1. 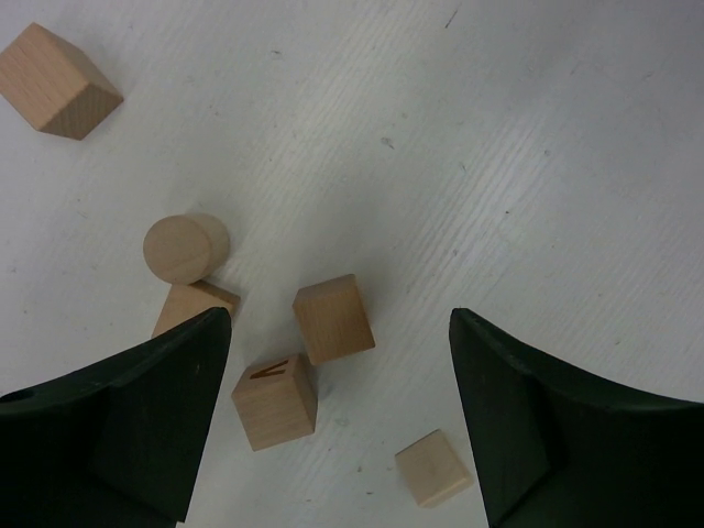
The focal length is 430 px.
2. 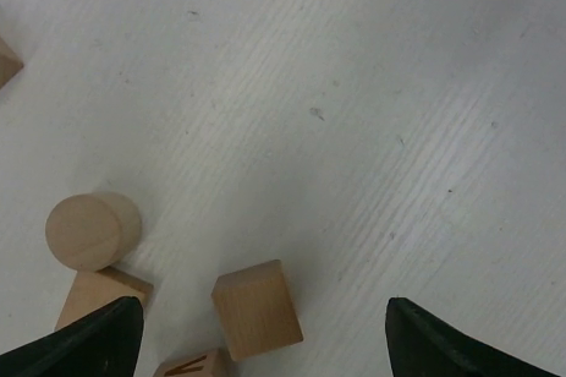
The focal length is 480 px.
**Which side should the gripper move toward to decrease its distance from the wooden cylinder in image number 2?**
Left

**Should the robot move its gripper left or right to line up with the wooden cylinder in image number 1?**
Left

